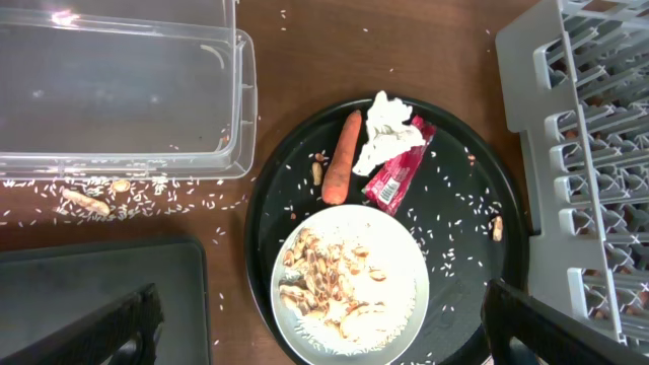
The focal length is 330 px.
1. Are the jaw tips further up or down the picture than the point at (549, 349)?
The jaw tips are further up in the picture.
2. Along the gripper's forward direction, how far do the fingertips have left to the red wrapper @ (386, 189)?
29.8 cm more.
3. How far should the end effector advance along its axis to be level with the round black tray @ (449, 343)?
20.8 cm ahead.
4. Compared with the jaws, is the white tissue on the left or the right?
For the white tissue, it's right.
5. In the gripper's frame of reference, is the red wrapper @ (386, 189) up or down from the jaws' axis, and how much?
The TCP, moving up or down in the tool frame to center on the red wrapper @ (386, 189), needs to go 11.7 cm down.
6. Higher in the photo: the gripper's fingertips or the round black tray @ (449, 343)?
The gripper's fingertips are higher in the photo.
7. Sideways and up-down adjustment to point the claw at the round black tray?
Move 15.5 cm right and 28.6 cm down to align with the round black tray.
